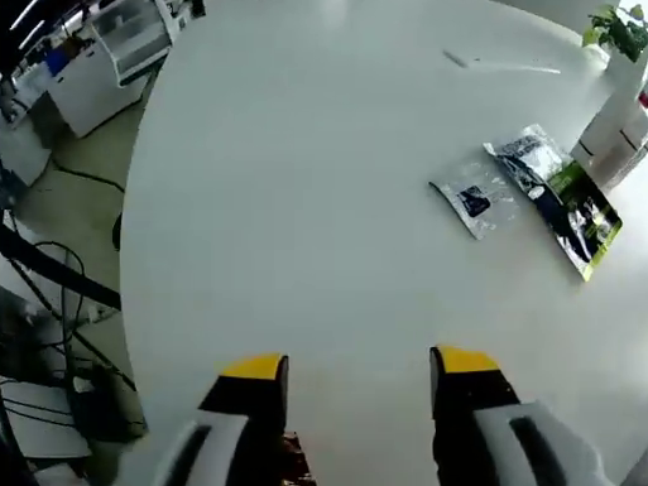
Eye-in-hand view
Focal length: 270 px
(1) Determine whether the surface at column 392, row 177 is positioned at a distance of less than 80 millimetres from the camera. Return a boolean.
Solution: False
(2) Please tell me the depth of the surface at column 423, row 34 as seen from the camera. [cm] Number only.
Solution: 31.5
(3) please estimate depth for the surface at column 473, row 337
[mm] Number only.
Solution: 140
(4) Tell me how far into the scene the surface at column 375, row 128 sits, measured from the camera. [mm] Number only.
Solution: 216
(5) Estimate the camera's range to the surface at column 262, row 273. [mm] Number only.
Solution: 171
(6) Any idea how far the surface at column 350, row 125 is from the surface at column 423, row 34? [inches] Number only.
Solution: 11.4
